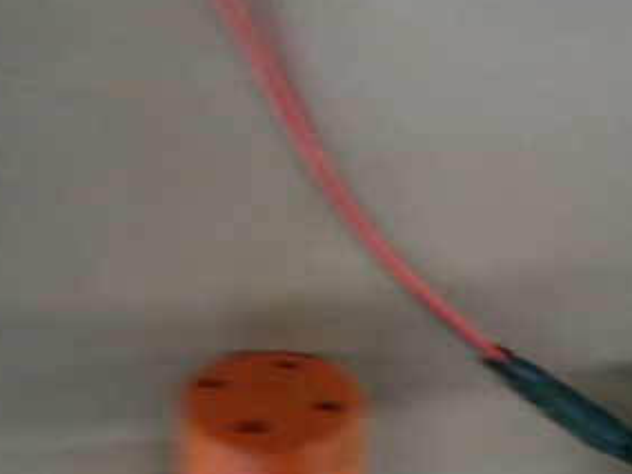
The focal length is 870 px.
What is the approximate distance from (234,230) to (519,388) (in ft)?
0.299

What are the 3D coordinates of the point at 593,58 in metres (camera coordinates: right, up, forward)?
(0.067, 0.043, 0.208)

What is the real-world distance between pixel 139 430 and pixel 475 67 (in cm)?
13.5

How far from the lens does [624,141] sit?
0.709 ft

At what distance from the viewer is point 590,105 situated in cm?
21.2

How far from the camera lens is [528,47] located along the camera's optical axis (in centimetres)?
20.6

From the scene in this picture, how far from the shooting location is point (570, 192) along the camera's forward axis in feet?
0.725

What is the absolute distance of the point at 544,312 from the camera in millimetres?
234

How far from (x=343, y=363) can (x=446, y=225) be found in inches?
1.90

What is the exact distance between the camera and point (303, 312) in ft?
0.759

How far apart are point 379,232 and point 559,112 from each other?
0.054 m

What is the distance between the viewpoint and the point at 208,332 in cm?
23.3

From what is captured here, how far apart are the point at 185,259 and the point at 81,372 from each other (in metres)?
0.045

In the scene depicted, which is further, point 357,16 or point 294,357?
point 294,357

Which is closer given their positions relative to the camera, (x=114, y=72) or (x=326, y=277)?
(x=114, y=72)

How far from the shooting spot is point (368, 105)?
0.688 ft

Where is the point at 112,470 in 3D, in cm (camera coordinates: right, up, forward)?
(-5.8, -6.7, 24.9)

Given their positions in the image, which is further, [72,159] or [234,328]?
[234,328]

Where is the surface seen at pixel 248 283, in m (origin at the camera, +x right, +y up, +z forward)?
(-0.018, -0.012, 0.227)

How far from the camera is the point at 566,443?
0.824ft

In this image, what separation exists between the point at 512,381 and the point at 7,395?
0.456ft
